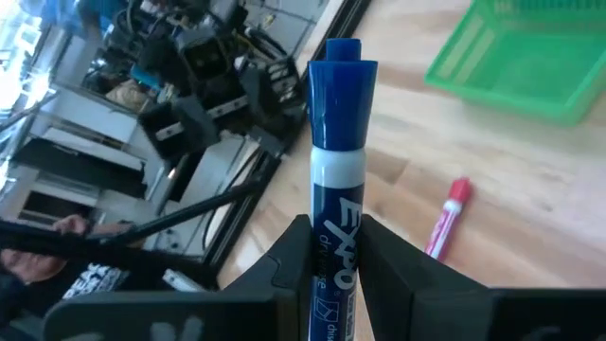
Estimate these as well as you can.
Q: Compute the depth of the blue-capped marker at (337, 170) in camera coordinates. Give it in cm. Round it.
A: around 8 centimetres
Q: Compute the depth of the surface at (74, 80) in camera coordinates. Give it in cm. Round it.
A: around 362 centimetres
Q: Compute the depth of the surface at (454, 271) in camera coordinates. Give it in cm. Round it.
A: around 7 centimetres
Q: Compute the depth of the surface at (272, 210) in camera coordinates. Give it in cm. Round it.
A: around 60 centimetres
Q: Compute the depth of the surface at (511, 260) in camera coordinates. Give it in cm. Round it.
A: around 27 centimetres
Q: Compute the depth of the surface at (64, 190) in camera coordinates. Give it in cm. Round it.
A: around 385 centimetres
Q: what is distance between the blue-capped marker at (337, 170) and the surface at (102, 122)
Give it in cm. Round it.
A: around 460 centimetres
